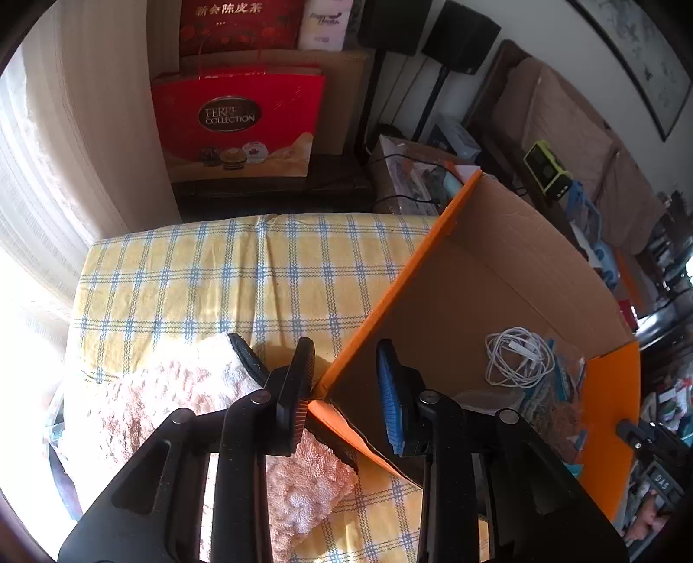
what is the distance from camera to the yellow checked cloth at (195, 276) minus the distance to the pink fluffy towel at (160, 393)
It's 7.7cm farther away.
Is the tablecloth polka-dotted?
No, it's checked.
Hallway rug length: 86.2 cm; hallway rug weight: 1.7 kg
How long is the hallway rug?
The hallway rug is 86.2 cm long.
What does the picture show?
A black gripper is over an open orange-edged cardboard box on a table with a checked cloth and a fluffy pink cloth, with red boxes and black speakers behind.
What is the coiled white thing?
It is a coiled white cable.
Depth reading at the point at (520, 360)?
Approximately 22.2cm.
